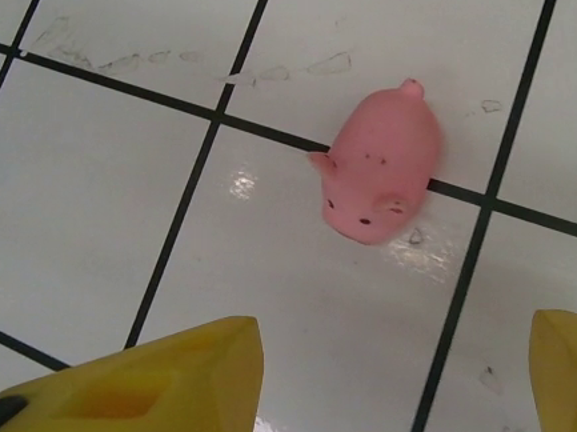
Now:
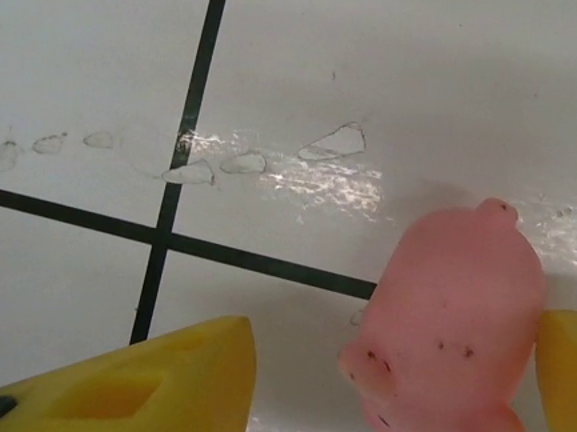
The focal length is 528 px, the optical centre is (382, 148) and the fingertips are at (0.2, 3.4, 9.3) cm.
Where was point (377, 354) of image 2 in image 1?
[330, 156]
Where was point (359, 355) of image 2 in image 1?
[320, 159]
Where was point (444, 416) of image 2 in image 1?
[363, 194]
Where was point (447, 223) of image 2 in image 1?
[382, 93]
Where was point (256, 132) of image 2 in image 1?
[284, 55]
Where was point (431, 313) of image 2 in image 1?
[364, 137]
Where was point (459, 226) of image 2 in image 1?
[388, 94]
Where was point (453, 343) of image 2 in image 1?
[374, 155]
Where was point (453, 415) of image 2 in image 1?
[369, 194]
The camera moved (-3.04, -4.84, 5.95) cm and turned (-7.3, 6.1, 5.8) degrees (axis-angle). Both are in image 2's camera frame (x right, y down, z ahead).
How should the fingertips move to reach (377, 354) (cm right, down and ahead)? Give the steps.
Match in image 1: (330, 156)
Lens distortion: small
Without the rotation = (330, 156) rotated by (7.3, -6.1, -5.8) degrees = (270, 96)
Shift in y = 96 − 354 = -258 px
Pixels from centre = 96 − 148 = -52 px
Depth = (focal length × move down − pixels from centre × move ahead) / shift = (528 × (-4.84) − (-52) × 5.95) / (-258) = (-2555.52 − (-309.4)) / (-258) = -2246.12 / (-258) = 8.7 cm
Right of the camera = (x − centre x) × depth / focal length = (377 − 382) × 8.7 / 528 = -0.1 cm
Down from the camera = (y − centre y) × depth / focal length = (354 − 148) × 8.7 / 528 = 3.4 cm
Offset = (right, down, depth) − fingertips = (-0.1, 3.4, 8.7) − (0.2, 3.4, 9.3) = (-0.3, 0.0, -0.6) cm
Between the fingers? yes
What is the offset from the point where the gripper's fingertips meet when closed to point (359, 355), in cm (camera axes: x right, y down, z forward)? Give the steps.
Match in image 1: (320, 159)
Lens distortion: small
Without the rotation = (320, 159) rotated by (7.3, -6.1, -5.8) degrees = (260, 100)
Shift in y = 100 − 355 = -255 px
Pixels from centre = 100 − 148 = -48 px
Depth = (focal length × move down − pixels from centre × move ahead) / shift = (528 × (-4.84) − (-48) × 5.95) / (-255) = (-2555.52 − (-285.6)) / (-255) = -2269.92 / (-255) = 8.9 cm
Right of the camera = (x − centre x) × depth / focal length = (359 − 382) × 8.9 / 528 = -0.4 cm
Down from the camera = (y − centre y) × depth / focal length = (355 − 148) × 8.9 / 528 = 3.5 cm
Offset = (right, down, depth) − fingertips = (-0.4, 3.5, 8.9) − (0.2, 3.4, 9.3) = (-0.6, 0.1, -0.4) cm
Between the fingers? yes
